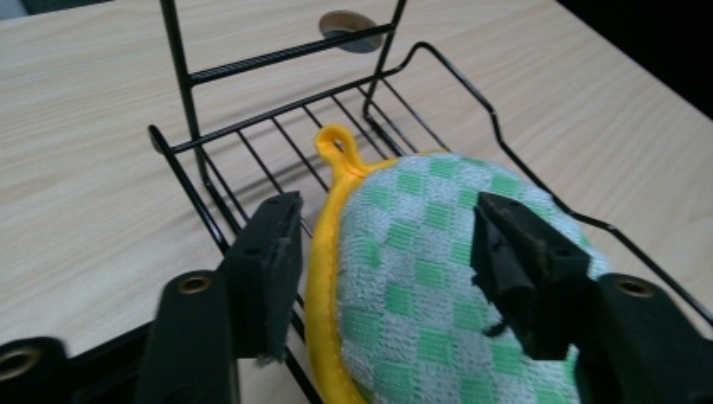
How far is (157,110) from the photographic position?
0.663 feet

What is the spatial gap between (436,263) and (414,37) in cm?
23.4

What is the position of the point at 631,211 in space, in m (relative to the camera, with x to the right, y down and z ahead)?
(0.191, 0.007, 0.249)

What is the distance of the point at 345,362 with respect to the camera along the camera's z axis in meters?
0.110

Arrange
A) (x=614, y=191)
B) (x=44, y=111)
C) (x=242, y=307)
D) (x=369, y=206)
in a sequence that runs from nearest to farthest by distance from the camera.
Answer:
1. (x=242, y=307)
2. (x=369, y=206)
3. (x=44, y=111)
4. (x=614, y=191)

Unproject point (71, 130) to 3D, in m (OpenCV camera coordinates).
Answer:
(-0.144, -0.036, 0.183)

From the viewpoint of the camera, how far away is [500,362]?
0.338 ft

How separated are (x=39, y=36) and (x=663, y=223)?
413mm

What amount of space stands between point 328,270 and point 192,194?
0.052 m

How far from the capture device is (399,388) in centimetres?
10.4

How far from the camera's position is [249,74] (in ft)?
0.757

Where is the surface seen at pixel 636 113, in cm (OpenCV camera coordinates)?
(24.4, -7.6, 31.3)

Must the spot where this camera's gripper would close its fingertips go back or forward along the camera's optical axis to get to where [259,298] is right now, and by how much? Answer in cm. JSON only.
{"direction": "back", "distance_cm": 4.3}

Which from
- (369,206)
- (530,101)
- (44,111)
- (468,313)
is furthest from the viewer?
(530,101)

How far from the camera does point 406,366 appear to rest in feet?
0.350

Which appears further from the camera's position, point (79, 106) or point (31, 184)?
point (79, 106)

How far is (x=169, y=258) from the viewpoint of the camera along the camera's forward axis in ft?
0.533

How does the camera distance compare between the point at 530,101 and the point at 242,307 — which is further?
the point at 530,101

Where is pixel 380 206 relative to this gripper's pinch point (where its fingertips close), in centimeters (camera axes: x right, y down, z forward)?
(-0.1, -0.5, 2.3)

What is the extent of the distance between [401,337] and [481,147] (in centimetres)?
17.1

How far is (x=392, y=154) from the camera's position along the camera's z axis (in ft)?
0.731

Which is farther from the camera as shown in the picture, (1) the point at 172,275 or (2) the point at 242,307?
(1) the point at 172,275

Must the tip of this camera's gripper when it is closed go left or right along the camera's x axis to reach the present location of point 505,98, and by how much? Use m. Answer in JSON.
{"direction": "right", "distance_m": 0.105}

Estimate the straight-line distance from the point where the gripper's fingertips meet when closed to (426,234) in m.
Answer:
0.016

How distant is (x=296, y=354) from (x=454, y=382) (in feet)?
0.241

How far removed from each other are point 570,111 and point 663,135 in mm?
90

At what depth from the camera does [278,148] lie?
0.205 metres
